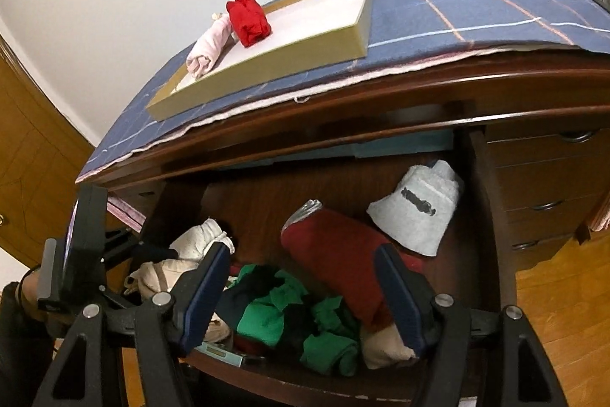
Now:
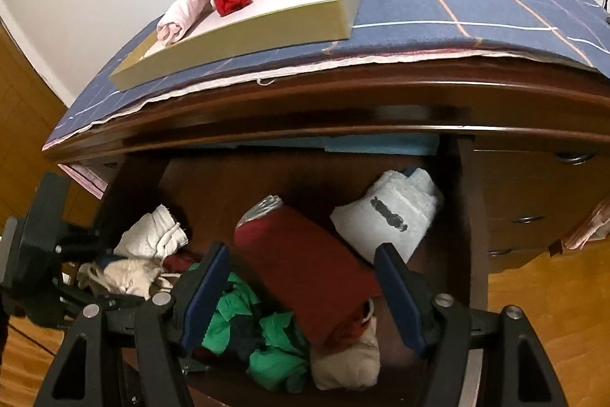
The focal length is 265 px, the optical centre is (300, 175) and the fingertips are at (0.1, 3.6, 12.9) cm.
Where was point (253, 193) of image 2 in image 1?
[295, 201]
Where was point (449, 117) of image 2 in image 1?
[457, 108]
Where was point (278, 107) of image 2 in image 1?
[310, 121]
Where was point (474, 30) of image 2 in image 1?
[468, 34]
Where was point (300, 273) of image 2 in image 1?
[346, 259]
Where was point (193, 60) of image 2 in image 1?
[230, 87]
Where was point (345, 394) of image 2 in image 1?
[397, 371]
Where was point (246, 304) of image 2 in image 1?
[298, 294]
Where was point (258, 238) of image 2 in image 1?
[302, 237]
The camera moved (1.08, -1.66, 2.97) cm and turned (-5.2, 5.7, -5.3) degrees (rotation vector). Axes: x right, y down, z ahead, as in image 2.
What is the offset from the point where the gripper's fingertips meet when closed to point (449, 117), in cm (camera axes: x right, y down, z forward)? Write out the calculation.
Match in image 1: (457, 108)
Lens distortion: too large to triangulate
Depth by eye ≈ 13.3 cm
Right of the camera ≈ 8.6 cm
Down from the camera ≈ -3.4 cm
Offset = (right, down, depth) - fingertips = (8.6, -3.4, 13.3) - (0.1, 3.6, 12.9) = (8.5, -7.0, 0.4) cm
Would the fingertips close on that exact spot? no
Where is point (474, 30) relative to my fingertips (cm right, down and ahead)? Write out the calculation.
Match in image 1: (468, 34)
Lens distortion: too large to triangulate
Depth by eye ≈ 12.6 cm
Right of the camera ≈ 11.5 cm
Down from the camera ≈ -9.5 cm
Offset = (right, down, depth) - fingertips = (11.5, -9.5, 12.6) - (0.1, 3.6, 12.9) = (11.4, -13.1, -0.3) cm
Would the fingertips close on that exact spot? no
